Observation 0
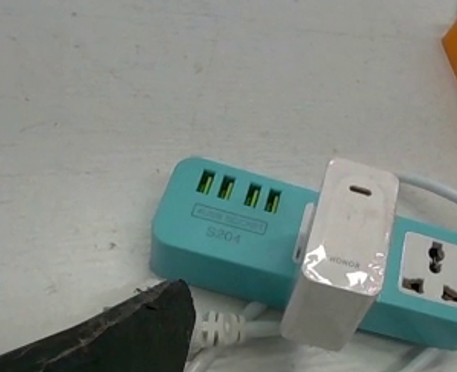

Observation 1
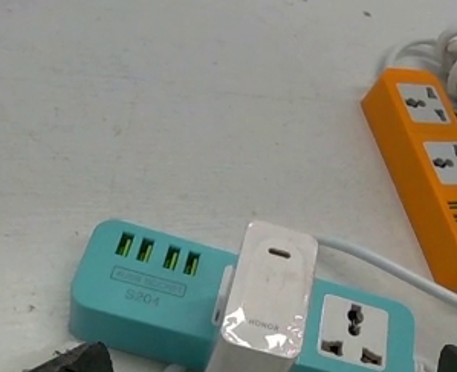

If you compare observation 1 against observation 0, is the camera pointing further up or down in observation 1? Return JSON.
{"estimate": "up"}
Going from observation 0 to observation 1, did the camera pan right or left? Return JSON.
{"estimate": "right"}
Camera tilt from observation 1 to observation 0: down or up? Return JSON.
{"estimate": "down"}
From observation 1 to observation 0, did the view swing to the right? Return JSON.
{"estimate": "no"}
